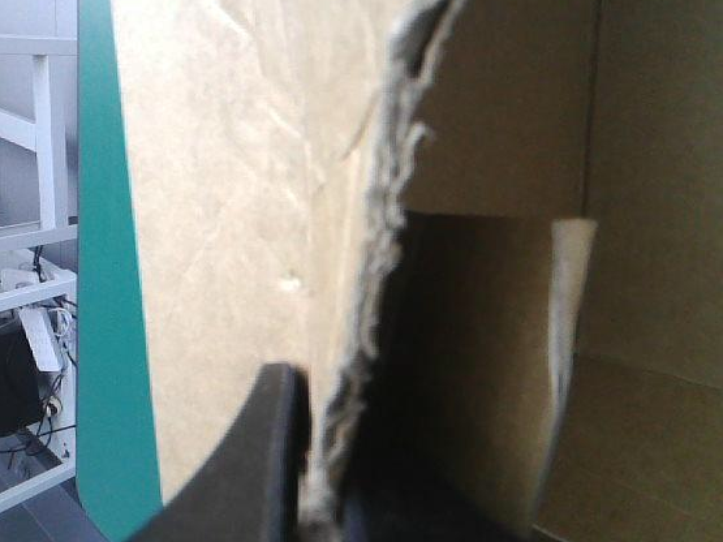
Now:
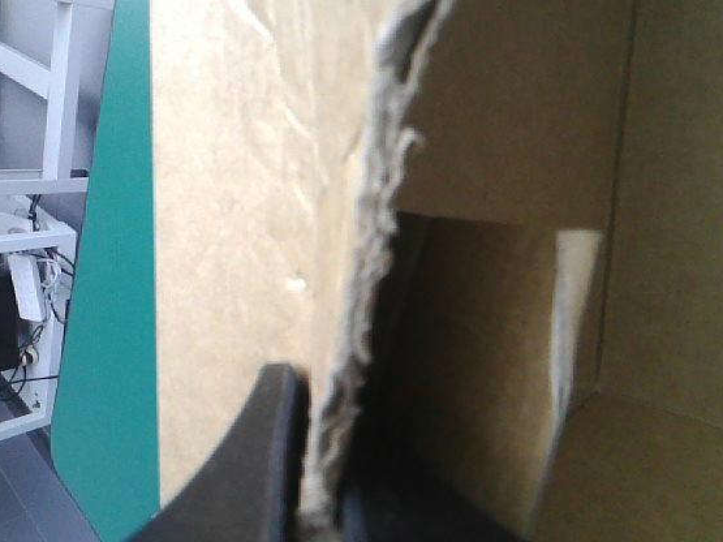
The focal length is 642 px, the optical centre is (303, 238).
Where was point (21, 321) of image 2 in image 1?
[40, 373]
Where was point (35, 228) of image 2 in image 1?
[42, 279]
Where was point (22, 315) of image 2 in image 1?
[41, 367]
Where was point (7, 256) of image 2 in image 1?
[17, 310]
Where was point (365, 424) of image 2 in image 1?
on the gripper
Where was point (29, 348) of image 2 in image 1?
[51, 399]
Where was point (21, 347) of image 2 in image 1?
[43, 399]
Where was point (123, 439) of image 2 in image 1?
[143, 472]
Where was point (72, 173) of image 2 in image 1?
[69, 220]
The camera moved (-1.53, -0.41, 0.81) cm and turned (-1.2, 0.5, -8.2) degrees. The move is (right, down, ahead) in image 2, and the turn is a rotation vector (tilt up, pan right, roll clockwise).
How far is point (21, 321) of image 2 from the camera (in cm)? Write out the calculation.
In image 1: (40, 373)
Lens distortion: small
Without the rotation = (40, 373) rotated by (1.2, -0.5, 8.2) degrees = (19, 320)
Shift in x = 19 - 21 = -2 px, too small to triangulate
Estimated depth ≈ 273.0 cm
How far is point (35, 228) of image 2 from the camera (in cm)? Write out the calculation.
In image 1: (42, 279)
Lens distortion: small
Without the rotation = (42, 279) rotated by (1.2, -0.5, 8.2) degrees = (33, 228)
Shift in x = 33 - 35 = -2 px, too small to triangulate
Estimated depth ≈ 258.2 cm
